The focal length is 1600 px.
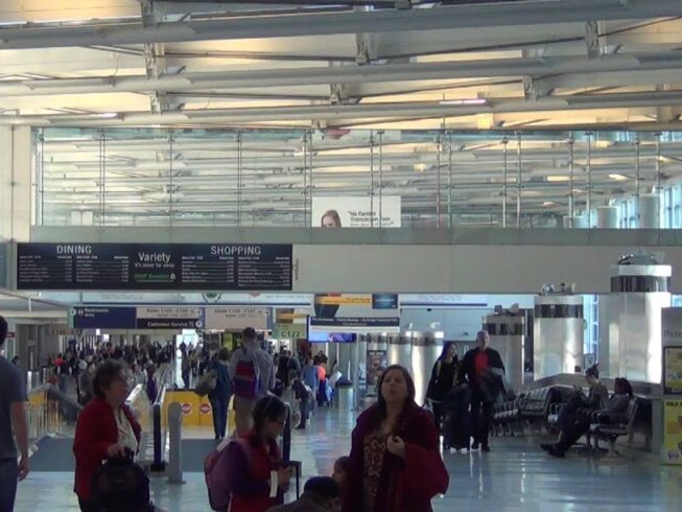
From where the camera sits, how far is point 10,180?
32.5 meters

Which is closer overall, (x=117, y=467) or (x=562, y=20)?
(x=117, y=467)

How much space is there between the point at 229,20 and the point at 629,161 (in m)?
16.1

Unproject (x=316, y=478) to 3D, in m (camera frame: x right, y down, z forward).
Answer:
(-0.10, 0.96, 6.91)

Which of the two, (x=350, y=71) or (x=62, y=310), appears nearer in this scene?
(x=350, y=71)

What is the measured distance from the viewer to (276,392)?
2161 centimetres

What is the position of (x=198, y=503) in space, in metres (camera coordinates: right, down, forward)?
(-1.26, 2.19, 14.18)

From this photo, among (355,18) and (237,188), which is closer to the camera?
(355,18)

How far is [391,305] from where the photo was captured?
45220 millimetres

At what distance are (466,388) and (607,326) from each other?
24106mm

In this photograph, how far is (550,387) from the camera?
25785mm

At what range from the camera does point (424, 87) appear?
2947cm

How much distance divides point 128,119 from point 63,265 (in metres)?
3.17

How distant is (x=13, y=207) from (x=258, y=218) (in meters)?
5.64

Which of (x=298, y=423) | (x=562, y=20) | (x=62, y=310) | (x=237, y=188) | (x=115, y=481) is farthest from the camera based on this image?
(x=62, y=310)

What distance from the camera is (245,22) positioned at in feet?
68.4

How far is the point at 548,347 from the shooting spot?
3462 centimetres

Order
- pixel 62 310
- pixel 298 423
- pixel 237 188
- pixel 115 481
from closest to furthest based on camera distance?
pixel 115 481 < pixel 298 423 < pixel 237 188 < pixel 62 310

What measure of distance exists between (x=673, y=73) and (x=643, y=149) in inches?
281

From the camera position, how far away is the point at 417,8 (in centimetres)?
1988

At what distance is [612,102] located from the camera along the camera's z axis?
28.4 meters

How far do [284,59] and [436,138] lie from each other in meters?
8.63

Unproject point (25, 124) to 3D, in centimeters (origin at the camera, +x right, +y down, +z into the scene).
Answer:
(-643, -267, 3254)
